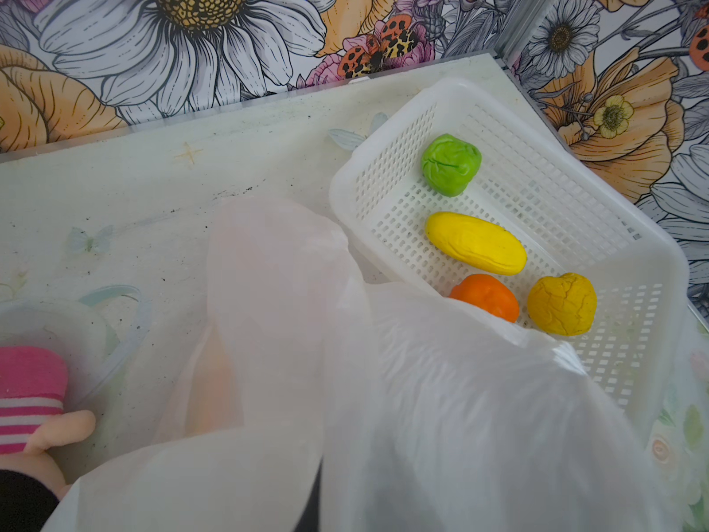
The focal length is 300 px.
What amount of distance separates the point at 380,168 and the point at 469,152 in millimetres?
127

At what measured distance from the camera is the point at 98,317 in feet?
1.009

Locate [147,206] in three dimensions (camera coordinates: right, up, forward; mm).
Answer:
(-248, 67, 356)

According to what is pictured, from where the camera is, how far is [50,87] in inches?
12.94

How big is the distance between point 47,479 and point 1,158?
1.173ft

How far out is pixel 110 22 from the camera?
0.304m

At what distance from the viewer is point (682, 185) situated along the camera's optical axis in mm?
473

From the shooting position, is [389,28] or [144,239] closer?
[144,239]

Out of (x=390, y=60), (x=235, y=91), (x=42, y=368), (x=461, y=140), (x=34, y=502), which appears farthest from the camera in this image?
(x=390, y=60)

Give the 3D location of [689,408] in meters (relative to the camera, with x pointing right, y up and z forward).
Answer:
(0.440, -0.174, 0.400)

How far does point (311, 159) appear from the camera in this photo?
16.42 inches

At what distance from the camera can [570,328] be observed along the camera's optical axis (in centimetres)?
35.0

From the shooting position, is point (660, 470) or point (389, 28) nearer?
point (660, 470)

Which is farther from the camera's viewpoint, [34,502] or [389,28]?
[389,28]

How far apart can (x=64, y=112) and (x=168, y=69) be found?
0.132 m

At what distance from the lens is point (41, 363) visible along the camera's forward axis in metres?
0.252

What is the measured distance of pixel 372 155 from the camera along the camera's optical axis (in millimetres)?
312

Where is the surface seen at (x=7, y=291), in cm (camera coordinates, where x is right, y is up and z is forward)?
(-35.1, -2.4, 30.1)

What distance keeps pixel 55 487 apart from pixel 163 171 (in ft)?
1.002

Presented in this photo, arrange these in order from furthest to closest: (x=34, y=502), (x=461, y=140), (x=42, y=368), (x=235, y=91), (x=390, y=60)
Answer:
(x=390, y=60) > (x=235, y=91) > (x=461, y=140) > (x=42, y=368) > (x=34, y=502)

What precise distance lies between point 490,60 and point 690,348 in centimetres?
55.0

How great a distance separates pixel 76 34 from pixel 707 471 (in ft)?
2.809

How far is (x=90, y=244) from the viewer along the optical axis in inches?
13.01
